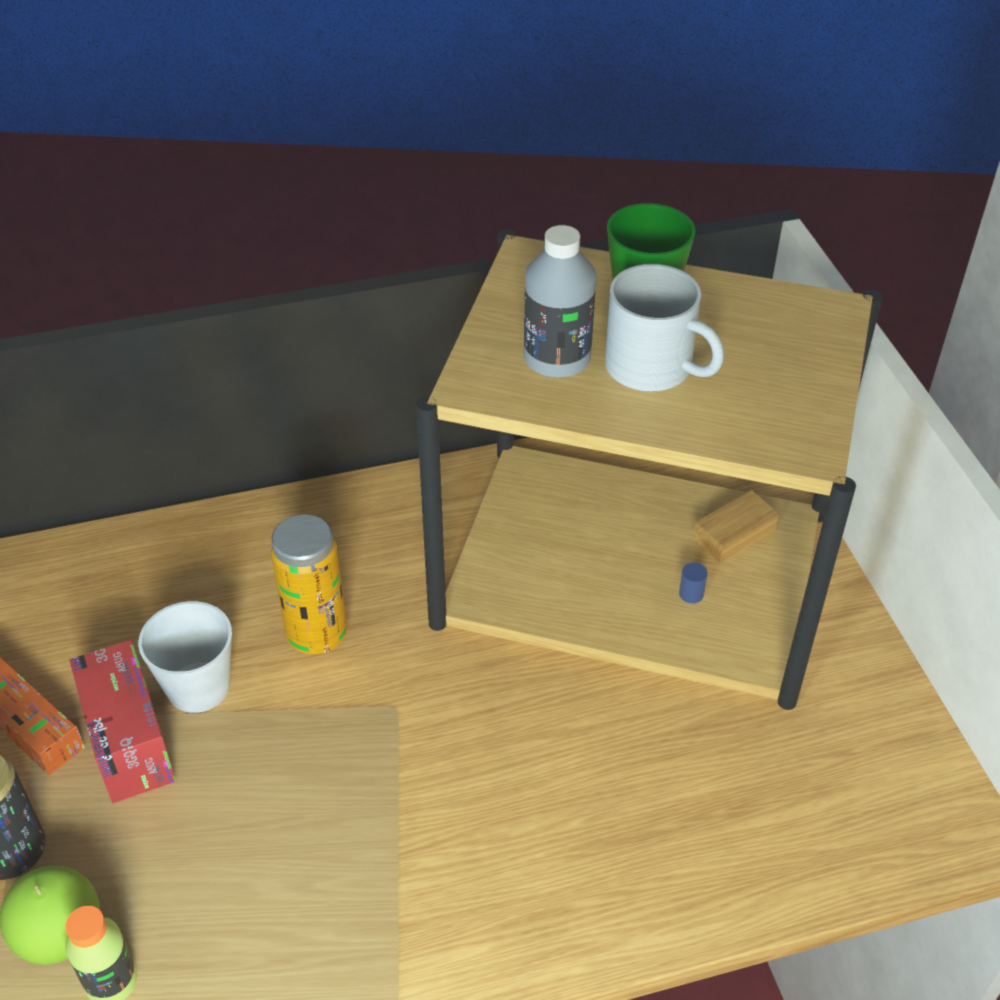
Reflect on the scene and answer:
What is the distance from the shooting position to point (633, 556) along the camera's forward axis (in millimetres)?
1499

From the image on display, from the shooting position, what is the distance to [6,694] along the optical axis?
52.81 inches

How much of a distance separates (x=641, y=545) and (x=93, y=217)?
240.7 centimetres

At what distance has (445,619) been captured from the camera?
1.44 meters

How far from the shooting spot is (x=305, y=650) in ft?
4.64

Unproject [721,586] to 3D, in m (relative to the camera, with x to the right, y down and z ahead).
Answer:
(0.238, 0.093, 1.470)

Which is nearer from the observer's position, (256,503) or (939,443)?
(939,443)

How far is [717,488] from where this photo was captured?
1572mm

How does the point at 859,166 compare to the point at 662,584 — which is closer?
the point at 662,584

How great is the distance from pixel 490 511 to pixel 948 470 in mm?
506

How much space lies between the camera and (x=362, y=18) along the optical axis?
3421 mm

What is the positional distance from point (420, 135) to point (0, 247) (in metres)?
1.11

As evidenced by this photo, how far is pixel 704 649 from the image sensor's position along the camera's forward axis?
1.41 meters

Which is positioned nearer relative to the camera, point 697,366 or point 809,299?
point 697,366

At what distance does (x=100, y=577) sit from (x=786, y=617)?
0.74 meters

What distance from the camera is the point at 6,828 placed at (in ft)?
3.91

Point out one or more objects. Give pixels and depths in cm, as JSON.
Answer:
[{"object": "cylinder", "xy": [693, 582], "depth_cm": 142.9}, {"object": "cup", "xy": [189, 649], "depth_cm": 140.1}]

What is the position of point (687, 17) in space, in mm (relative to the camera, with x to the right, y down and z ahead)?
(461, -1186, 3356)
